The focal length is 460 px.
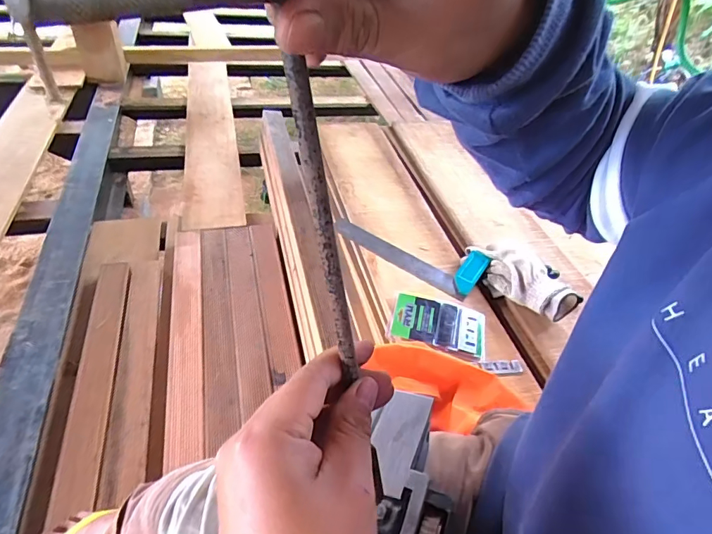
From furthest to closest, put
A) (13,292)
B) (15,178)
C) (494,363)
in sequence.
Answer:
(13,292)
(15,178)
(494,363)

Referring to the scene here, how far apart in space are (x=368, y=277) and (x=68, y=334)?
71.7cm

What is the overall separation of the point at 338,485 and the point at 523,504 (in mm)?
169

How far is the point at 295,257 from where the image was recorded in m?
1.138

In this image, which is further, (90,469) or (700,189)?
(90,469)

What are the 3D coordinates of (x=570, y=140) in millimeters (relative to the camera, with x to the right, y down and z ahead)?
(133, -78, 283)

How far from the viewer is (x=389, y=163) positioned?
45.68 inches

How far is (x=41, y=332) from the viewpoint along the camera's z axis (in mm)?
977

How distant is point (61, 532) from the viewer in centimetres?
72.2

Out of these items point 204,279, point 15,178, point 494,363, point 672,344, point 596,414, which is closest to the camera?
point 672,344

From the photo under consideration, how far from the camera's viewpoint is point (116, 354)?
103.4 cm

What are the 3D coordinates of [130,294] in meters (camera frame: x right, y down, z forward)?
(-0.580, 0.072, 1.189)

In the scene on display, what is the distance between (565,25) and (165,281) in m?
1.194

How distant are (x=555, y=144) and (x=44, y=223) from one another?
1.428 m

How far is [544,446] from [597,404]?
5.6cm

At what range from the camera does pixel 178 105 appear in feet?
7.151

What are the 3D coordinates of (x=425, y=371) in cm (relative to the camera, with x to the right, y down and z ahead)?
(9.7, 14.5, 63.3)

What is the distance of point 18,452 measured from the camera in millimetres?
791

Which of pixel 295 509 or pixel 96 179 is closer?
pixel 295 509

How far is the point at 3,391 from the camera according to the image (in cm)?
88.9

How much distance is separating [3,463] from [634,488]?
3.071 ft

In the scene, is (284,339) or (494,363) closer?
(494,363)

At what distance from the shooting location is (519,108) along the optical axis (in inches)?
8.86
